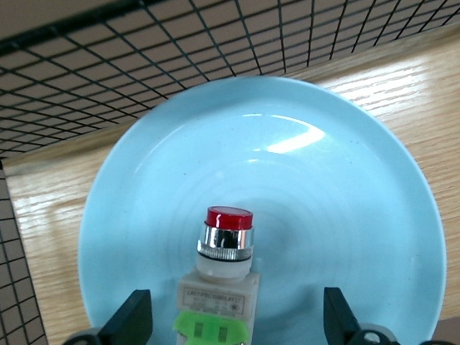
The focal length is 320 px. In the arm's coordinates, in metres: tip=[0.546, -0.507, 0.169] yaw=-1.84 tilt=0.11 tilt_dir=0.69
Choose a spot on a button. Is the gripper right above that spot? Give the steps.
Button: at (223, 293)
Spot straight below the gripper: (238, 298)
Offset right in the image ≈ -0.004 m
Offset up in the image ≈ 0.008 m
Image right, in the arm's axes = (cos(yaw), sin(yaw)) = (cos(-1.84), sin(-1.84)) = (-0.266, -0.964)
Image up, in the arm's axes = (-sin(yaw), cos(yaw)) = (0.964, -0.266)
Move = offset right × image right + offset up × image up = -0.004 × (-0.266, -0.964) + 0.008 × (0.964, -0.266) = (0.009, 0.002) m
New position = tip + move = (0.546, -0.507) + (0.009, 0.002) = (0.555, -0.505) m
Length of the move = √(0.009² + 0.002²) = 0.009 m
Lined up (within 0.02 m)? 0.009 < 0.02, so yes
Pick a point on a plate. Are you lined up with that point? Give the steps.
Plate: at (339, 189)
Spot straight below the gripper: (238, 298)
Offset right in the image ≈ 0.054 m
Offset up in the image ≈ 0.054 m
Image right, in the arm's axes = (cos(yaw), sin(yaw)) = (cos(-1.84), sin(-1.84)) = (-0.266, -0.964)
Image up, in the arm's axes = (-sin(yaw), cos(yaw)) = (0.964, -0.266)
Move = offset right × image right + offset up × image up = 0.054 × (-0.266, -0.964) + 0.054 × (0.964, -0.266) = (0.038, -0.066) m
New position = tip + move = (0.546, -0.507) + (0.038, -0.066) = (0.584, -0.573) m
Length of the move = √(0.038² + (-0.066)²) = 0.076 m
Lined up (within 0.02 m)? 0.076 ≥ 0.02, so no
